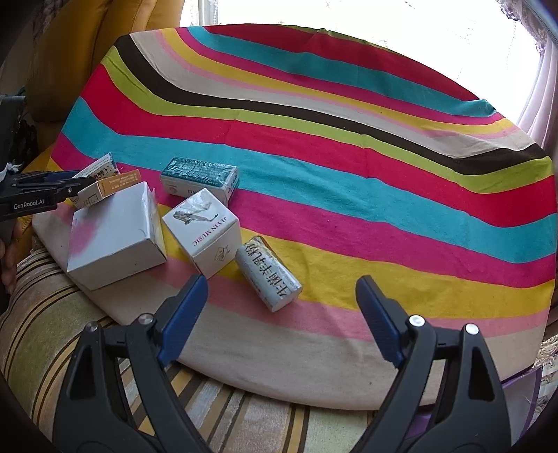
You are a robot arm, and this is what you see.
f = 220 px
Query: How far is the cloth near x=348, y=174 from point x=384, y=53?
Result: 40.8 cm
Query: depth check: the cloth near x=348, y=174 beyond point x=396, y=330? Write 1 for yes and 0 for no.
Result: 1
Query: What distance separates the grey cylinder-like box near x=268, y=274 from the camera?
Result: 12.8 cm
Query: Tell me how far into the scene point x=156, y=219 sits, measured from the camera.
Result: 15.9 cm
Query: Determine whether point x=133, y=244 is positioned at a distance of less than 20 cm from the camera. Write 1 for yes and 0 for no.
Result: 1
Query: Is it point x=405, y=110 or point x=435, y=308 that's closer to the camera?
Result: Point x=435, y=308
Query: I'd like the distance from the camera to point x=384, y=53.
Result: 36.2 cm
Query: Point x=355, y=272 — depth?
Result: 16.2 cm
